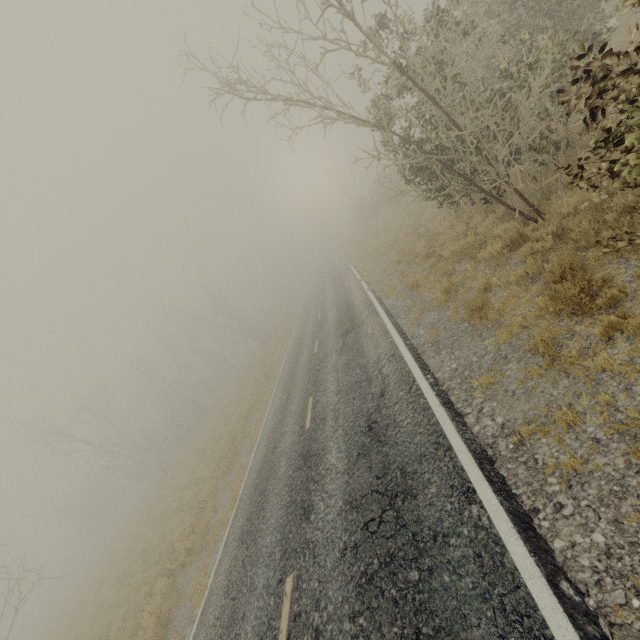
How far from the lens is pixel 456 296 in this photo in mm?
7969

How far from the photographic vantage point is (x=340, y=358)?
1138cm

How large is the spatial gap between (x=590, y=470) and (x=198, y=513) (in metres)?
14.5

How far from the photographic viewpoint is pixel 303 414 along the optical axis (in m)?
10.4

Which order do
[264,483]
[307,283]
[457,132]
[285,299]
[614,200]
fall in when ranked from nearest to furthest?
1. [614,200]
2. [457,132]
3. [264,483]
4. [307,283]
5. [285,299]

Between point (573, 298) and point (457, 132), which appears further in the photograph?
point (457, 132)

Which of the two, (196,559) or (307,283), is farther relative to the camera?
(307,283)

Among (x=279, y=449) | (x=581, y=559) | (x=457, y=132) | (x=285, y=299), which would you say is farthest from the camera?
(x=285, y=299)

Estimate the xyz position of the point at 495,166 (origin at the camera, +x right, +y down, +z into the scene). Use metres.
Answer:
(3.45, -3.02, 6.29)

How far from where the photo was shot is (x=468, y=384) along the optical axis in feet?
18.1

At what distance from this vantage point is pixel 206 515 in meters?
12.4

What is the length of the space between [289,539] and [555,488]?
15.8ft

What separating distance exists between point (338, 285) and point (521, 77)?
1692cm

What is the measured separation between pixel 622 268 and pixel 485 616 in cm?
482

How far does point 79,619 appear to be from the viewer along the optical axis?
17.1 meters

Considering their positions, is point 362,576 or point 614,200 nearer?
point 362,576

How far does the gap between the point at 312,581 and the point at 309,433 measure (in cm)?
412

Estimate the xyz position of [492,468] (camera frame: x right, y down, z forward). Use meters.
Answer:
(2.17, 1.87, 4.02)

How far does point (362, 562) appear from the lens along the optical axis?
14.5ft

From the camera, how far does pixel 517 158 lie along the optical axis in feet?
31.1

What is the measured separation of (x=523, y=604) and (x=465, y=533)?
0.83 metres

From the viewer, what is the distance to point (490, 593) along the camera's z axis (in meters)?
3.04
